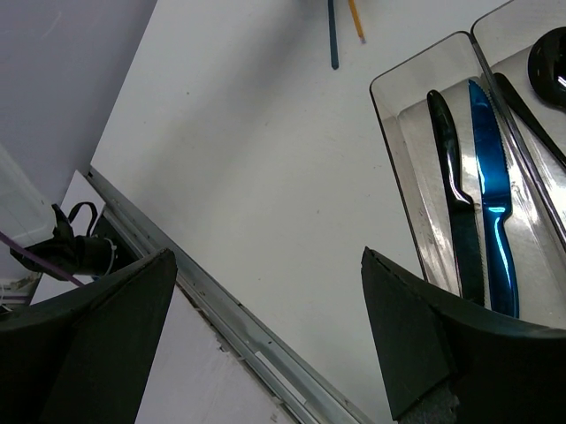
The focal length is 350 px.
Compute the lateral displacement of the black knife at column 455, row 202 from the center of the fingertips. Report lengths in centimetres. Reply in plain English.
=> That's 14.5 cm to the right.
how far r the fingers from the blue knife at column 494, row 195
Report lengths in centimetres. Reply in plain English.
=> Close to 20.3 cm.
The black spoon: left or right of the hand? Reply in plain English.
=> I'm going with right.
